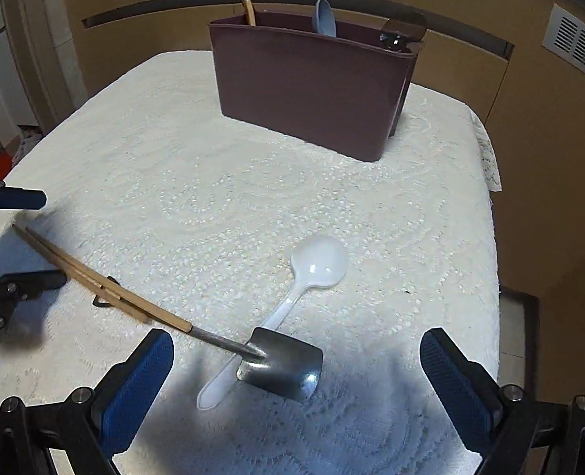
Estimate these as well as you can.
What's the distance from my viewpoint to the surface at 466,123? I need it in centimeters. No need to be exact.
The depth is 32 cm.
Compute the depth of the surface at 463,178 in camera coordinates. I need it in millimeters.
That's 249 mm.
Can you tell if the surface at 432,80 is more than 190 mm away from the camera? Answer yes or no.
yes
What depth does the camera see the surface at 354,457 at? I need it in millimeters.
Approximately 117 mm.
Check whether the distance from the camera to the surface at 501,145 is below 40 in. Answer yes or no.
yes
